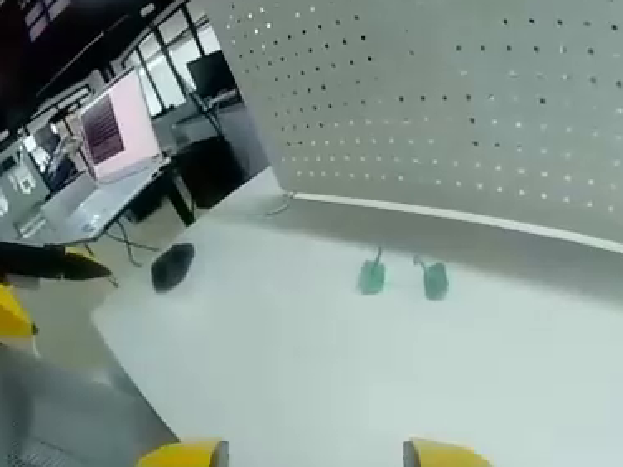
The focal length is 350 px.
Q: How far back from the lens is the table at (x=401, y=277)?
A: Around 35 cm.
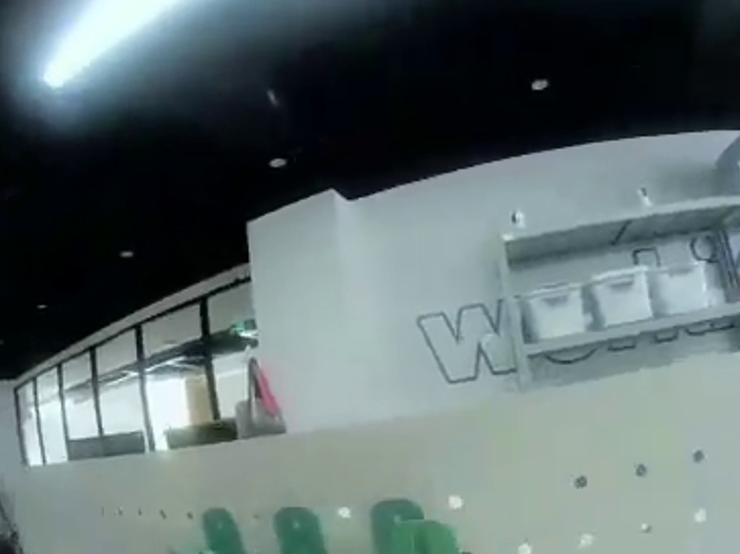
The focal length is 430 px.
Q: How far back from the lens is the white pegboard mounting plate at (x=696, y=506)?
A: Around 12 cm.
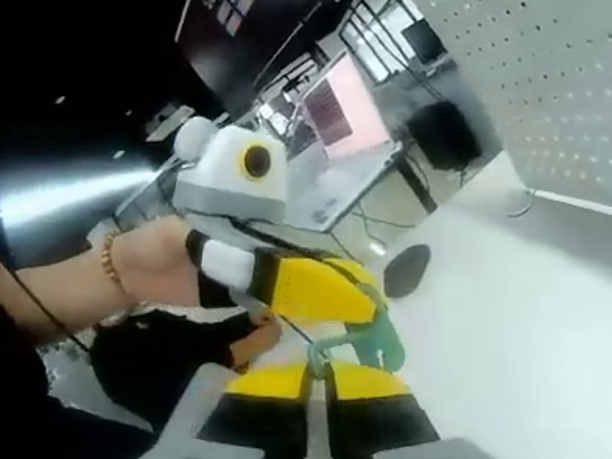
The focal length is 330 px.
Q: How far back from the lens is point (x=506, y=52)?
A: Around 27 cm.
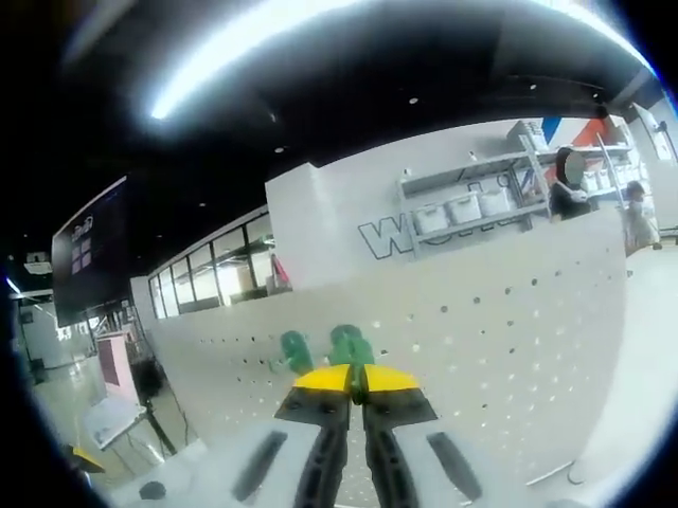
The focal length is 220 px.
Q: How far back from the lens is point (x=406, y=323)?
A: Around 16 cm.
